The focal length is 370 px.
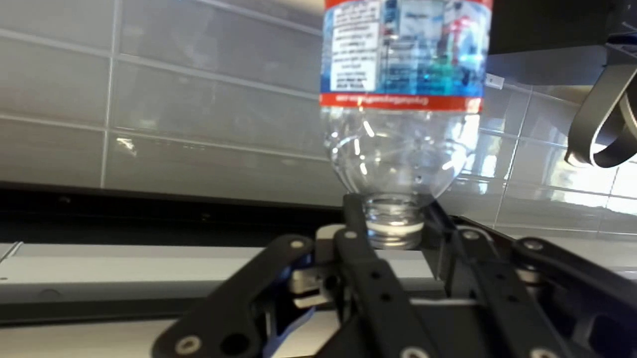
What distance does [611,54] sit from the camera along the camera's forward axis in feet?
1.261

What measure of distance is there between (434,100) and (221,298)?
0.331ft

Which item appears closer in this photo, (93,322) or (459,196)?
(93,322)

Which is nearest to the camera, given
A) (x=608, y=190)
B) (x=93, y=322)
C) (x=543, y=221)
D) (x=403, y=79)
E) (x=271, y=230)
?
(x=403, y=79)

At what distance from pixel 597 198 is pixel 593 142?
707 millimetres

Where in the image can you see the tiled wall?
[209,110]

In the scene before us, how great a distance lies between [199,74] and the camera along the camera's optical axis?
21.34 inches

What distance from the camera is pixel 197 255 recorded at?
389 millimetres

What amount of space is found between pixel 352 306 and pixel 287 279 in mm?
21

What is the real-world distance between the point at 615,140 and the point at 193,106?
0.599m

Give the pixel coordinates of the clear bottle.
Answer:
(400, 141)

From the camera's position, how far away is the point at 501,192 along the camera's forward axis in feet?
2.814

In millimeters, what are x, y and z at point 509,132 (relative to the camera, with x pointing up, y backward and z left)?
(110, -824, -424)

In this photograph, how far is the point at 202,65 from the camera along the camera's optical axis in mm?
541

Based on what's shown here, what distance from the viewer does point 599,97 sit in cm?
42.6

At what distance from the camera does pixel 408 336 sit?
7.3cm

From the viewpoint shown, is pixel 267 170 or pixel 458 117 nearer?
pixel 458 117

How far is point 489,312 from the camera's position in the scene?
8.5 cm

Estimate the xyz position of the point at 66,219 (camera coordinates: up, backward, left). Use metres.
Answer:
(-0.053, -0.499, 0.347)
